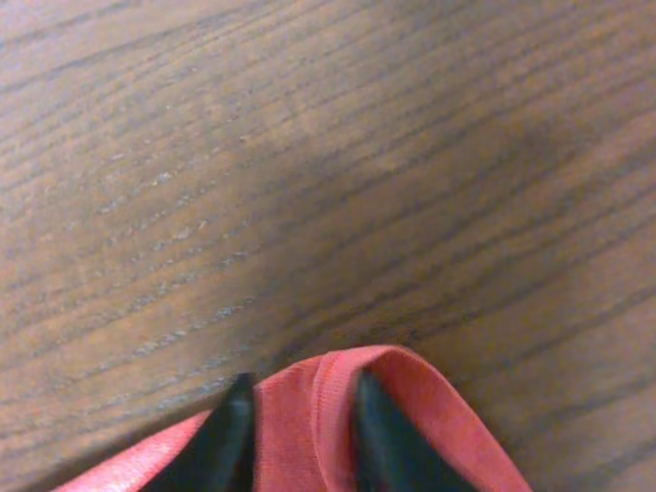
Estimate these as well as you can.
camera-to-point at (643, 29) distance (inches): 4
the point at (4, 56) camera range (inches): 6
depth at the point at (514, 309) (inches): 4
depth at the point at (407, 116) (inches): 5
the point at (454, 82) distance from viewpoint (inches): 5
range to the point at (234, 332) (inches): 4
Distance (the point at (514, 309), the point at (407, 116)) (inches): 2
